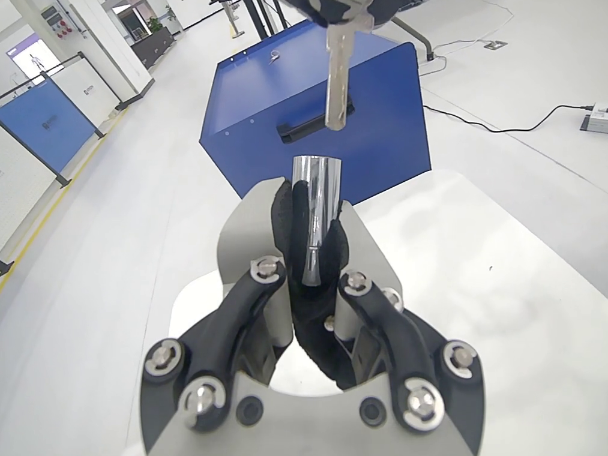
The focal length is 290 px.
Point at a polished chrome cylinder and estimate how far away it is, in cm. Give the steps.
Position in the image: (315, 200)
Edge pixels: (311, 286), (317, 155)
Apparent size = sqrt((317 - 311)**2 + (286 - 155)**2) = 131 px
True size ~ 5.0 cm
Distance from the camera = focal length * true size / apparent size = 290 * 5.0 / 131 = 11.1 cm
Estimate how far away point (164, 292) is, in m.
1.520
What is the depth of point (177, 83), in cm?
506.8
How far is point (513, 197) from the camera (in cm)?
117.4
